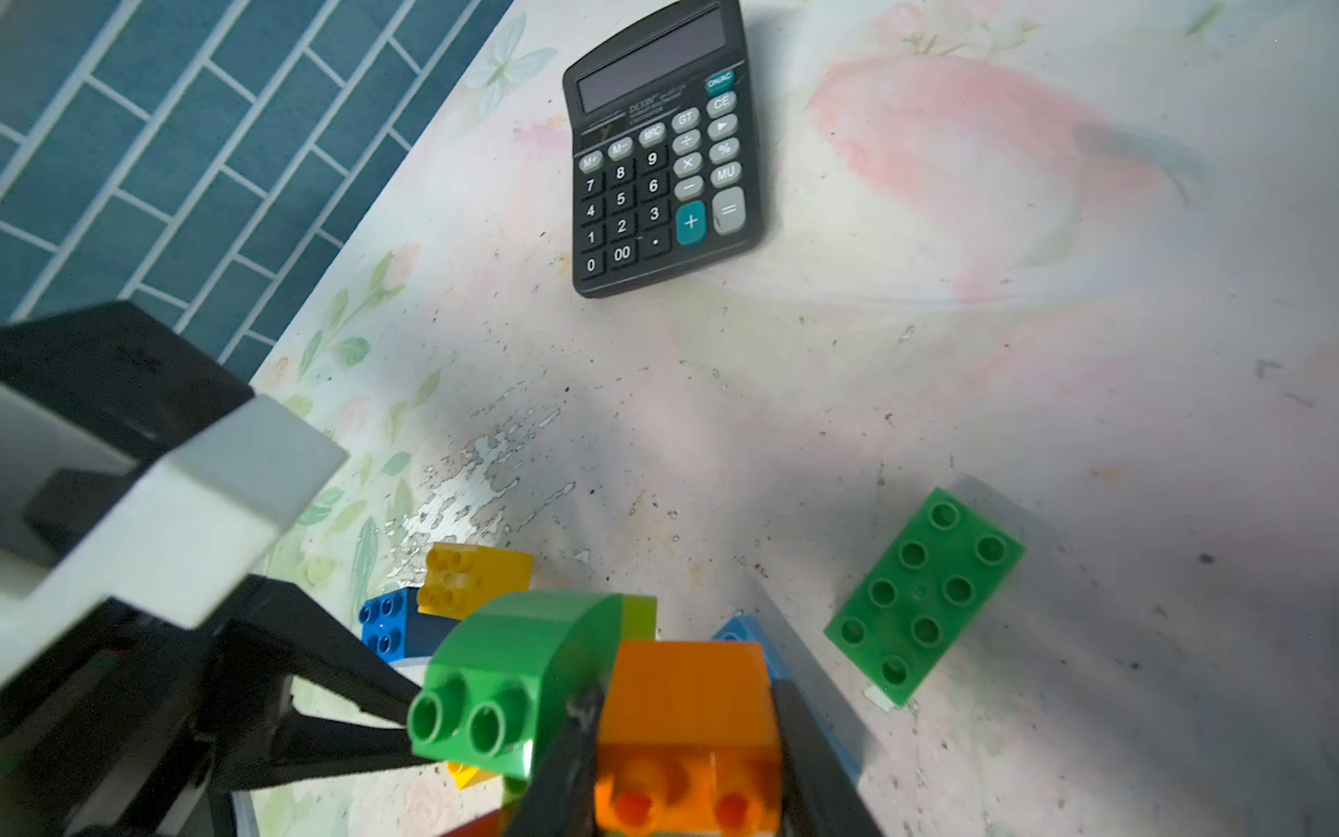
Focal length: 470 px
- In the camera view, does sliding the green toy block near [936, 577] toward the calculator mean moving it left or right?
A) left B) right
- A) left
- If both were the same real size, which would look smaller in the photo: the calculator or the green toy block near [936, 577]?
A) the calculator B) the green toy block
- A) the calculator
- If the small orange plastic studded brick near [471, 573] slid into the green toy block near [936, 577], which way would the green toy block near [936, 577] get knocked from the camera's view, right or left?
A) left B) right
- B) right
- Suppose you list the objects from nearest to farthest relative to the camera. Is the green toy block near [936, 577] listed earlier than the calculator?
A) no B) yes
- B) yes
